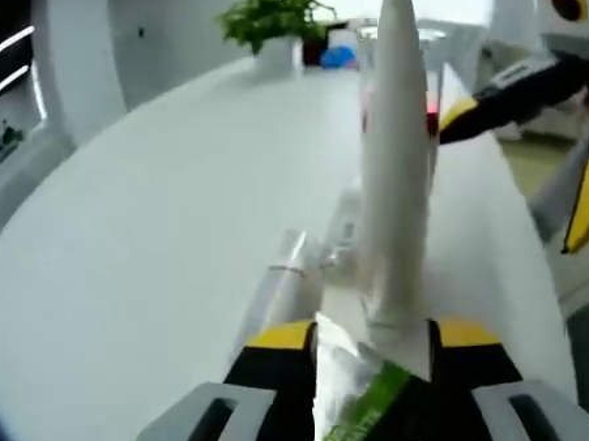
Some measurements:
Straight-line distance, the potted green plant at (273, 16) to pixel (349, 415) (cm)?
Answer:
My estimate is 92.0 centimeters.
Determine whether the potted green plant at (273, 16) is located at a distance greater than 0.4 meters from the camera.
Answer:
yes
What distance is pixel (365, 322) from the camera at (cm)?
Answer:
Estimated at 17.3 centimeters.
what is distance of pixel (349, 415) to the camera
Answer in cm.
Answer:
Roughly 12.7 centimeters from the viewpoint.
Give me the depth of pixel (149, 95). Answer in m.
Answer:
Somewhere near 2.541 meters.
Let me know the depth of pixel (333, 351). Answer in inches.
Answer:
6.3 inches or so.
